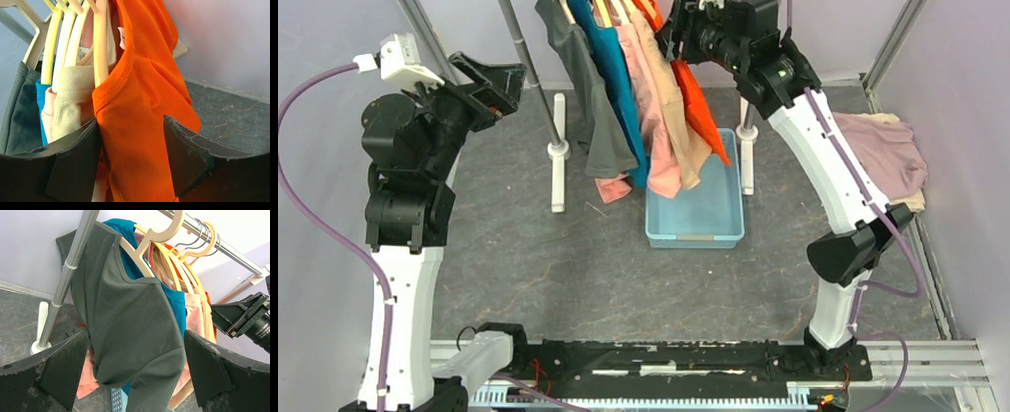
how far r the fingers from the orange t-shirt at (143, 109)
A rough figure will do. Approximately 14 mm
